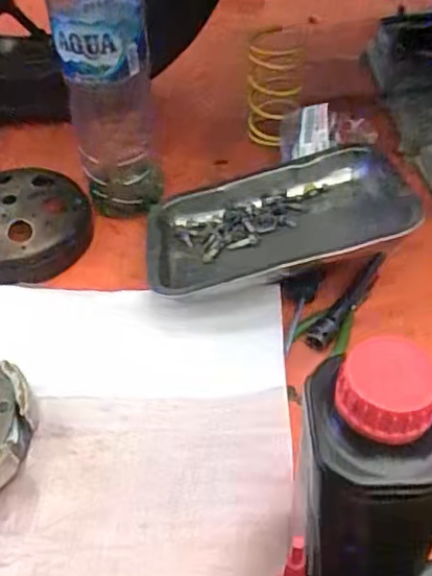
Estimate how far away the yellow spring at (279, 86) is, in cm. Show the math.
Edge pixels: (278, 26), (271, 147)
Real size ≈ 15.1 cm
Apparent size = sqrt((278 - 271)^2 + (147 - 26)^2) = 121 px
Focal length ≈ 630 px
Depth = focal length * real size / apparent size = 630 * 15.1 / 121 = 78.6 cm
